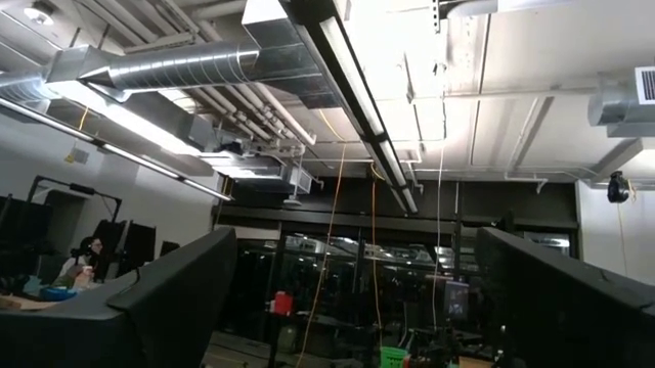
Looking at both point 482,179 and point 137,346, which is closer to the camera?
point 137,346

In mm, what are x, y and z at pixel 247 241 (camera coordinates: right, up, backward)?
(-1338, -888, -5391)

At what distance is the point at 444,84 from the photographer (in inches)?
108.41

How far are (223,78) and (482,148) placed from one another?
284.9 cm

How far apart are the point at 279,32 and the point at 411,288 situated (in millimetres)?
3567

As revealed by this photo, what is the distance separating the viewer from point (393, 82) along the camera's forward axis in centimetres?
276.3

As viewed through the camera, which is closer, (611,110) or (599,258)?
(611,110)

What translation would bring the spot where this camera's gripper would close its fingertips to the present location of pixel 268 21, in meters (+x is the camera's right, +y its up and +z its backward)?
(-0.326, 0.877, -1.602)

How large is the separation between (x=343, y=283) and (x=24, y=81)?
161.24 inches

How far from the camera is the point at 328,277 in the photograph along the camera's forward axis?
469.3 centimetres

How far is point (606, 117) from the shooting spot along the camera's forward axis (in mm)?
2291

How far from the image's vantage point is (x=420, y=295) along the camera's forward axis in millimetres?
4221

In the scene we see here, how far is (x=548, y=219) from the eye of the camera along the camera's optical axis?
13.327 ft

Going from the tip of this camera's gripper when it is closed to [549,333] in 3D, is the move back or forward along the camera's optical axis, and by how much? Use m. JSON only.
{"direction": "back", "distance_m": 0.033}

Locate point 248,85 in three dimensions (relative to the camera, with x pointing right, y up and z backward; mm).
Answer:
(-793, 994, -3226)

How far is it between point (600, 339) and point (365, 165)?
15.546 feet

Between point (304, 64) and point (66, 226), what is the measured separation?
11.483 feet

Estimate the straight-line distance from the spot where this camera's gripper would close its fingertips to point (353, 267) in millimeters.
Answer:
4663

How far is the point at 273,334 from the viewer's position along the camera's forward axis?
14.277 ft

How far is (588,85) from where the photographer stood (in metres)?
2.48

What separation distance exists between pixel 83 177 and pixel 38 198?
73.0 cm

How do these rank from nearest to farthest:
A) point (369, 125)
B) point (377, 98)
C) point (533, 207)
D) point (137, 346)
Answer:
point (137, 346), point (369, 125), point (377, 98), point (533, 207)

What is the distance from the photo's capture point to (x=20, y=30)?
2.95 metres

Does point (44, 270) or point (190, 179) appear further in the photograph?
point (190, 179)

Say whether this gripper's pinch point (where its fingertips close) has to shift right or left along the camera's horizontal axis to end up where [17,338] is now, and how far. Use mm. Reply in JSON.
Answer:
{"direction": "left", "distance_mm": 48}

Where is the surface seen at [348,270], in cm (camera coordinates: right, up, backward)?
(26.5, -116.4, -464.1)

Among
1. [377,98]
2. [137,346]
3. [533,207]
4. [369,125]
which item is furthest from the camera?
[533,207]
